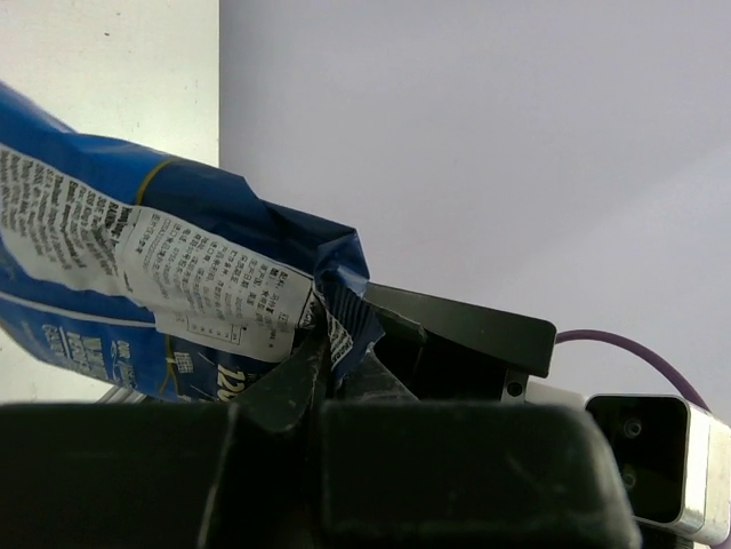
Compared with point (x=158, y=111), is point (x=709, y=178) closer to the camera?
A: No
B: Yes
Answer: A: No
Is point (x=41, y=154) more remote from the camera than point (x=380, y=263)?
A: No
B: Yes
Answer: A: No
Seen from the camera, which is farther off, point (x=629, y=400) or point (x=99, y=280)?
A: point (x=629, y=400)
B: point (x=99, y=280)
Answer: A: point (x=629, y=400)
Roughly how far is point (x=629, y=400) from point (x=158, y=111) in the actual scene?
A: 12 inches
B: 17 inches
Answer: B: 17 inches
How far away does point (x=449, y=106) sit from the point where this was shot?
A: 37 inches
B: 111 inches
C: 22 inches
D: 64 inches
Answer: C: 22 inches
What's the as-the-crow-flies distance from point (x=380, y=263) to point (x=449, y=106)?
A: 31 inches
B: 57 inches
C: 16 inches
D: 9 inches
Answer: D: 9 inches
